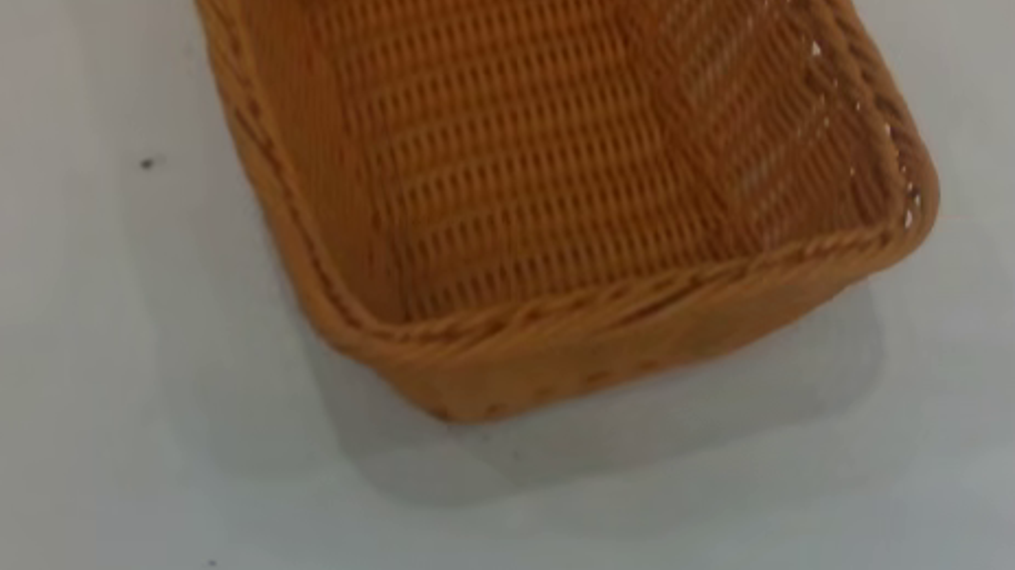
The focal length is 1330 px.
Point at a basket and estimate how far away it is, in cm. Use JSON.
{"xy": [557, 165], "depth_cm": 52.3}
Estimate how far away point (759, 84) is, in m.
0.481
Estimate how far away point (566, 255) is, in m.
0.504
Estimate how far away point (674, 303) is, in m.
0.392
